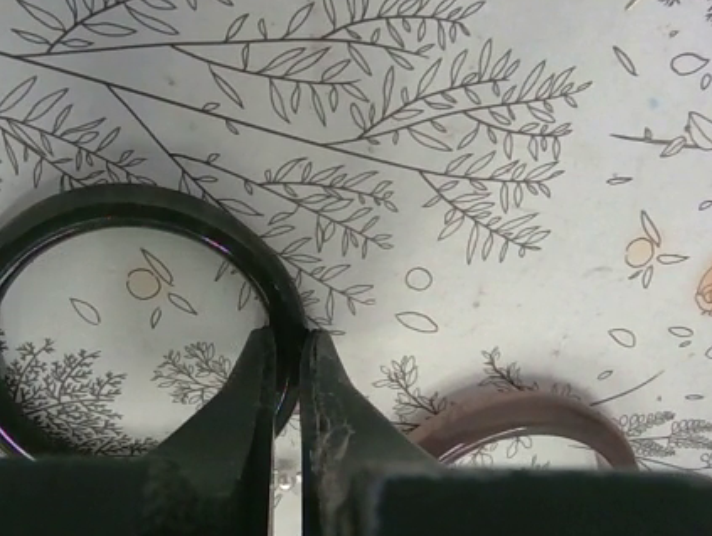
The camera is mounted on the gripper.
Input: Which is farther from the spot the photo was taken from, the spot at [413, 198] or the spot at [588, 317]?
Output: spot at [588, 317]
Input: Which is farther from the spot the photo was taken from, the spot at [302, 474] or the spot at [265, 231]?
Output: spot at [265, 231]
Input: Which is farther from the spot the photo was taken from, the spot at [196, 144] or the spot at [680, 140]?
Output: spot at [680, 140]
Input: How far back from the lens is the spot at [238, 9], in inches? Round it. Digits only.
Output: 5
